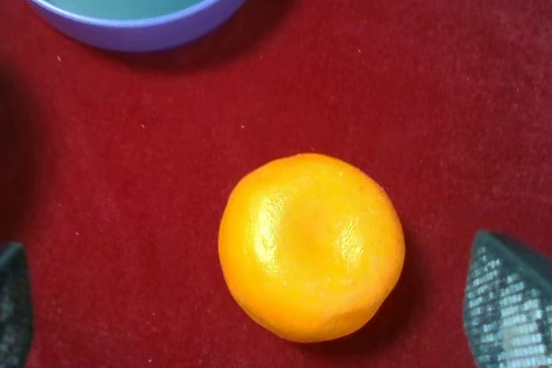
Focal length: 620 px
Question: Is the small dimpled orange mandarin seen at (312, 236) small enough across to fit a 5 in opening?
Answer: Yep

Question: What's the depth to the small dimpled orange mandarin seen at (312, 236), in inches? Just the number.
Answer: 9.1

